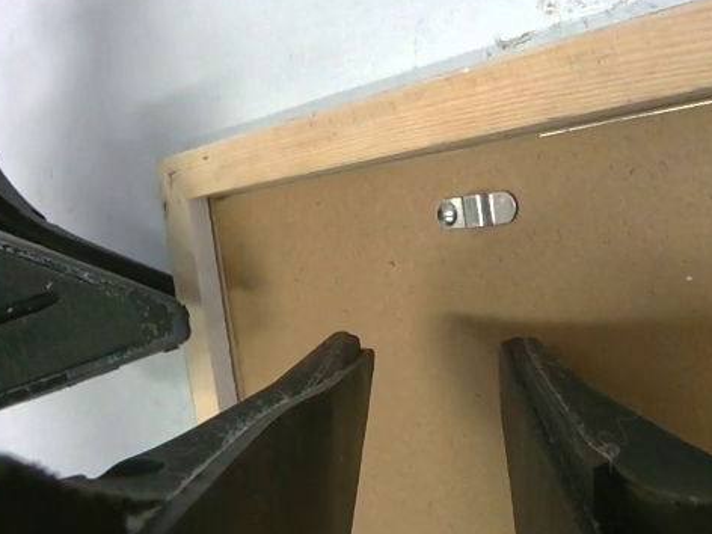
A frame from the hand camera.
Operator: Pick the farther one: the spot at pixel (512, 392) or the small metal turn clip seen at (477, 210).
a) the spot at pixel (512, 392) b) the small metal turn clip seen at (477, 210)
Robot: b
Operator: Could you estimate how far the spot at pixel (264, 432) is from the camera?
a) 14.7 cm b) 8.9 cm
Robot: b
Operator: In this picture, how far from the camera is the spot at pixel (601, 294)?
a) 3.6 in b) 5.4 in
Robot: b
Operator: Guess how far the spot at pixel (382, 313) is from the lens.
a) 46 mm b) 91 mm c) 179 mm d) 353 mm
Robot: c
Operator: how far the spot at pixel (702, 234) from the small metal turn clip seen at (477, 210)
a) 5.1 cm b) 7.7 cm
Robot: a
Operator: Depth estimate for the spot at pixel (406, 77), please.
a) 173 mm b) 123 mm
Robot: a
